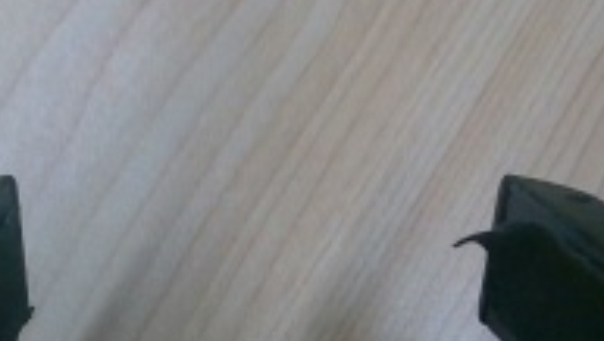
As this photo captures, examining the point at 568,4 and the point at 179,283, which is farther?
the point at 568,4

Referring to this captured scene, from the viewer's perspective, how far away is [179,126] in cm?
13.6

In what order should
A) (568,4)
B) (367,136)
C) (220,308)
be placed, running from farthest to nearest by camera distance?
(568,4) > (367,136) > (220,308)

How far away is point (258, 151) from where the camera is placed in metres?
0.137

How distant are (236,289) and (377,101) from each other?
0.050 metres

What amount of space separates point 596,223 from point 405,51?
7.2 cm

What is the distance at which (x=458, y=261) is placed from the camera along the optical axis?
0.441 ft

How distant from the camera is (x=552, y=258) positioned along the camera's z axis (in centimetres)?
9.0

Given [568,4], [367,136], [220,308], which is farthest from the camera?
[568,4]

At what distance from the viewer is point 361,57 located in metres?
0.151

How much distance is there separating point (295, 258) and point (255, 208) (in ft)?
0.041

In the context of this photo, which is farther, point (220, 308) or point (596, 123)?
point (596, 123)

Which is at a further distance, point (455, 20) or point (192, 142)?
point (455, 20)

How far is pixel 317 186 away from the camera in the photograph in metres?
0.136

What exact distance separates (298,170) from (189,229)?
25 mm

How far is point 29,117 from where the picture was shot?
0.132 metres

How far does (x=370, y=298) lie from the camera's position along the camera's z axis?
128mm

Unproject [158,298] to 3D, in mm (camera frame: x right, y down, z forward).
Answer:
(-26, 23, 121)

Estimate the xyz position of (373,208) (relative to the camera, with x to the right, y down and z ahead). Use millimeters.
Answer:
(14, 8, 136)

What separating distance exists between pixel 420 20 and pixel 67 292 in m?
0.096

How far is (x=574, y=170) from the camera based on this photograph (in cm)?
14.7

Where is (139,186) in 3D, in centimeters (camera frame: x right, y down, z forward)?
(-3.2, 0.3, 13.0)

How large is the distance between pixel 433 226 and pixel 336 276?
0.073 ft
